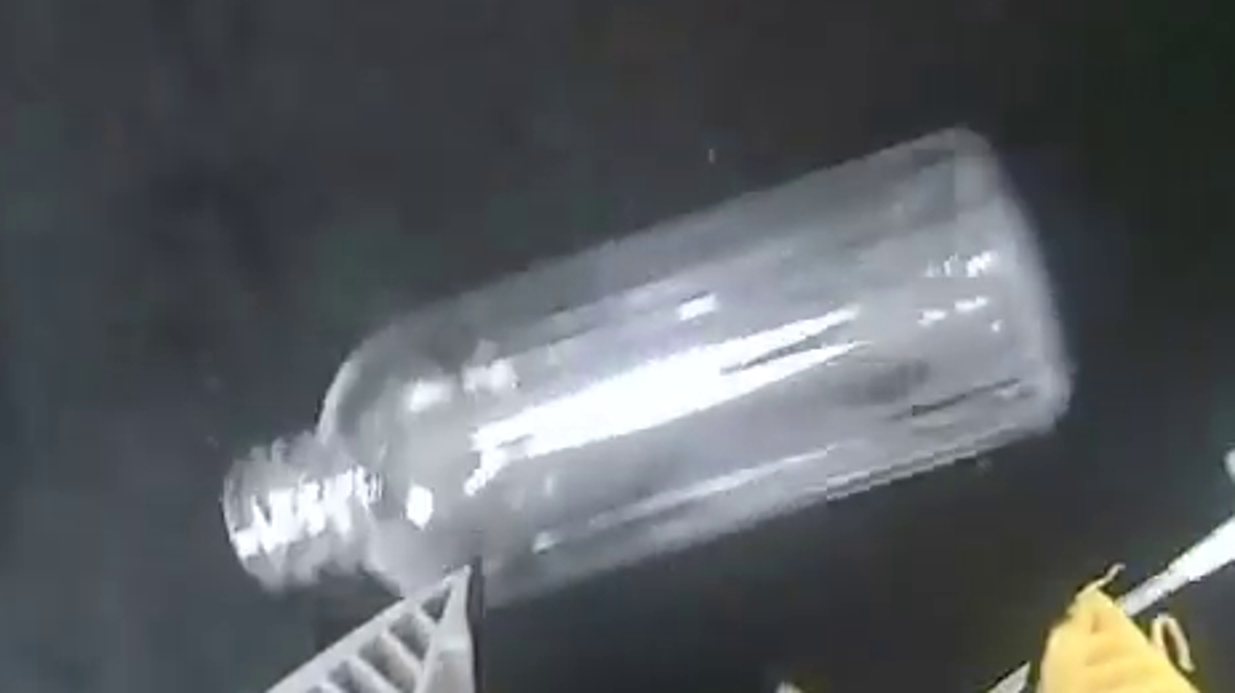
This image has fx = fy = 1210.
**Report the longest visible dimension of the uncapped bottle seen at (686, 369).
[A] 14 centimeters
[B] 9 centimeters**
A

